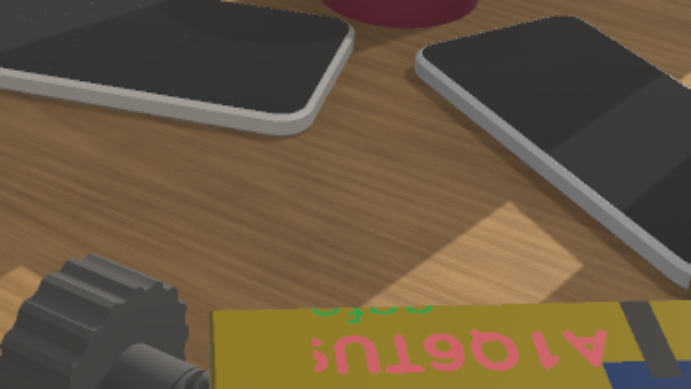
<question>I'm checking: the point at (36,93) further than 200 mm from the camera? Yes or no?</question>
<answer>yes</answer>
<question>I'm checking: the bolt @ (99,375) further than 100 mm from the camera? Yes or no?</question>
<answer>yes</answer>
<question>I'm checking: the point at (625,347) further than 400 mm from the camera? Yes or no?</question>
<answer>no</answer>
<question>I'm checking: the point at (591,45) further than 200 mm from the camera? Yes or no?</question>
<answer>yes</answer>
